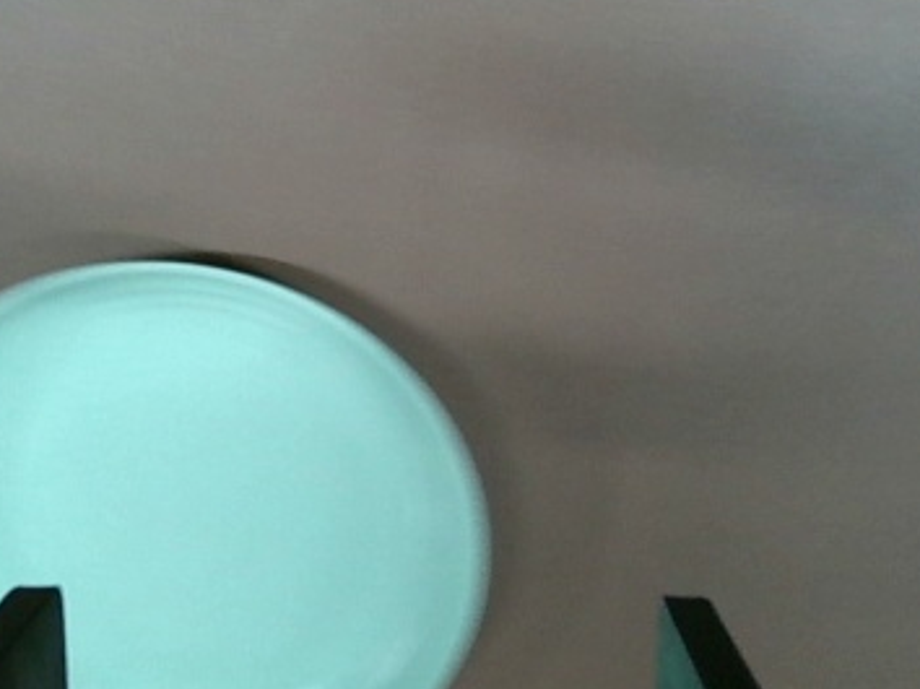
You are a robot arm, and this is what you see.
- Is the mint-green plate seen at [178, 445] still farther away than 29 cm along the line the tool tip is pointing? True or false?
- false
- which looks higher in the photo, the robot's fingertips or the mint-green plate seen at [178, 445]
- the mint-green plate seen at [178, 445]
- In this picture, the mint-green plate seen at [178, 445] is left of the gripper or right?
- left
